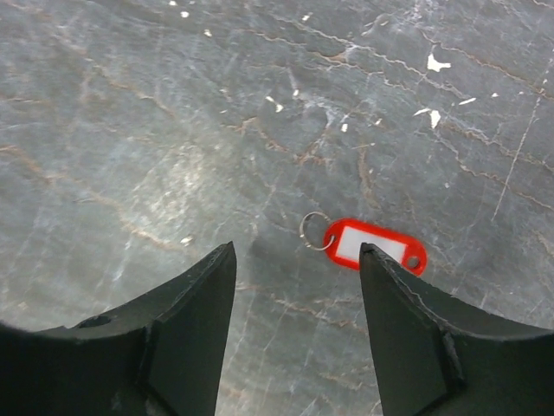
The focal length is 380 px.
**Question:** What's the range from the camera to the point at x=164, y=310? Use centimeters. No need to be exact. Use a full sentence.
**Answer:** The point at x=164, y=310 has a depth from the camera of 8 cm.

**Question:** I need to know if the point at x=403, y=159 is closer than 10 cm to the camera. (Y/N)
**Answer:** N

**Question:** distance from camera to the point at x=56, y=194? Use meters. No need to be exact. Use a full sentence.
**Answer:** The point at x=56, y=194 sits 0.18 m from the camera.

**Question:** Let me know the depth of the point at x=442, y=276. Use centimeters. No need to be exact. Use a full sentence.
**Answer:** From the lens, the point at x=442, y=276 is about 17 cm away.

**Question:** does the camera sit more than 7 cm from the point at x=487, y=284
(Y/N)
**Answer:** Y

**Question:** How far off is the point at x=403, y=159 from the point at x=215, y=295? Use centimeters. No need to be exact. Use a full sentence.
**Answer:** Measured in 3D, the distance from the point at x=215, y=295 to the point at x=403, y=159 is 11 cm.

